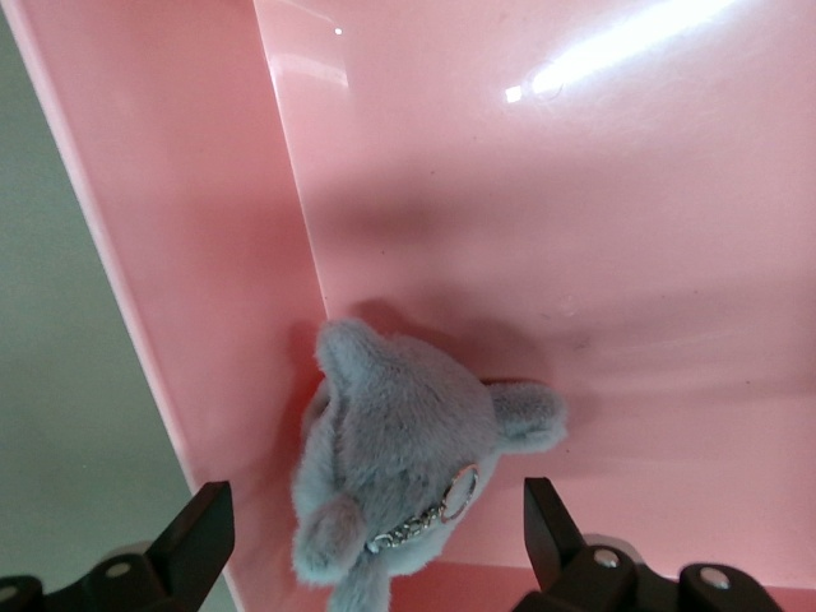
To face the grey plush toy at [406, 436] head-on, the hand should translate 0.9 cm right and 1.3 cm up.
Looking down the gripper's axis, the fingertips are behind the grey plush toy at [406, 436] by 1.2 cm.
